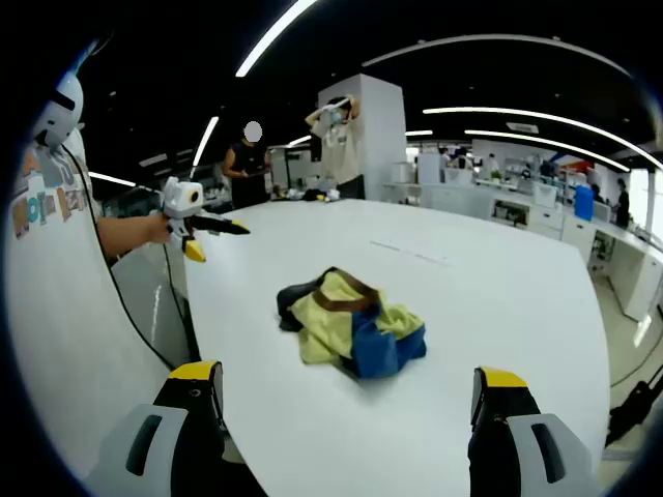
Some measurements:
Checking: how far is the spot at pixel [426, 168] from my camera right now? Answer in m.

2.333 m.

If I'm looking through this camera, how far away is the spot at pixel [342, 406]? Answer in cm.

22.4 cm.

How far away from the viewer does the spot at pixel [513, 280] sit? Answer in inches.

15.4 in.

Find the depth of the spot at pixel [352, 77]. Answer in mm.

2502 mm.

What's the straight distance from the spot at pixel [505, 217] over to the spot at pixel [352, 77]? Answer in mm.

3588 mm.

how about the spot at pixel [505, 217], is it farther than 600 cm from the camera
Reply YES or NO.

NO.

